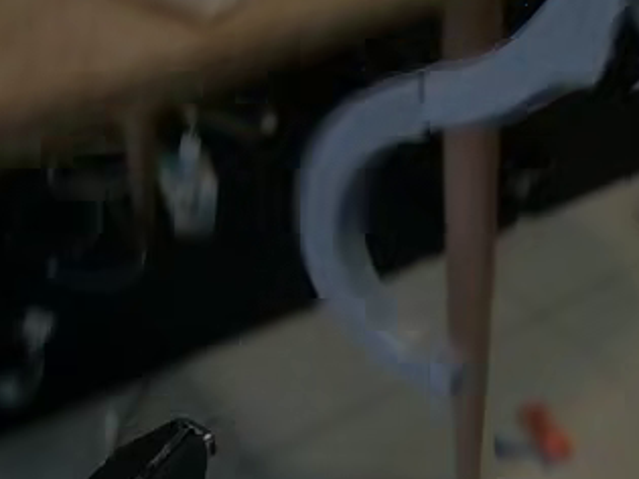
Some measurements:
Please tell me the depth of the surface at column 143, row 445 as seen from the camera.
Answer:
Maybe 3.8 inches.
Looking at this photo, what's the depth of the surface at column 542, row 427?
Answer:
It's roughly 44.9 inches from the lens.
is the surface at column 157, row 49 closer than 26 inches to the camera
(yes/no)
Answer:
Yes
Can you tell if the surface at column 33, row 21 is more than 6.6 inches away from the camera? (yes/no)
Answer:
Yes
Can you estimate how far the surface at column 143, row 445 is from the surface at column 27, row 384?
Answer:
Around 39.3 inches.
The surface at column 536, row 439 — depth?
Answer:
It's roughly 44.2 inches from the lens.
Depth of the surface at column 27, row 384 from the viewer?
Answer:
The depth is 40.3 inches.
Compute the depth of the surface at column 483, row 356 in camera coordinates.
Answer:
About 32.3 inches.
